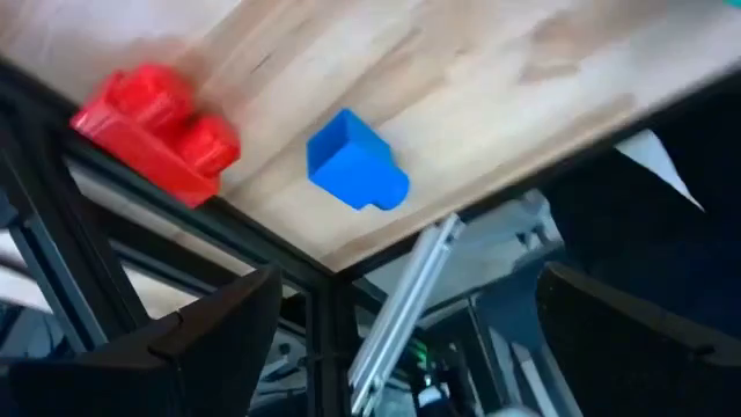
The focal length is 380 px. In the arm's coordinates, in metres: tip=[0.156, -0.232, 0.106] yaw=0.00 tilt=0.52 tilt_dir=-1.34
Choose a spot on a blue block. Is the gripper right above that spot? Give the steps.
Blue block: pixel (356, 177)
Going straight down, the gripper lands at: (362, 72)
Offset right in the picture ≈ -0.008 m
Offset up in the picture ≈ -0.042 m
Picture right, in the arm's axes = (cos(yaw), sin(yaw)) = (cos(0.00), sin(0.00)) = (1.000, 0.000)
Picture up, in the arm's axes = (-sin(yaw), cos(yaw)) = (0.000, 1.000)
Move = offset right × picture right + offset up × picture up = -0.008 × (1.000, 0.000) + (-0.042) × (0.000, 1.000) = (-0.008, -0.042) m
Goal = tip + move = (0.156, -0.232) + (-0.008, -0.042) = (0.148, -0.274) m
Distance to move = √((-0.008)² + (-0.042)²) = 0.043 m
Lined up (within 0.02 m)? 0.043 ≥ 0.02, so no
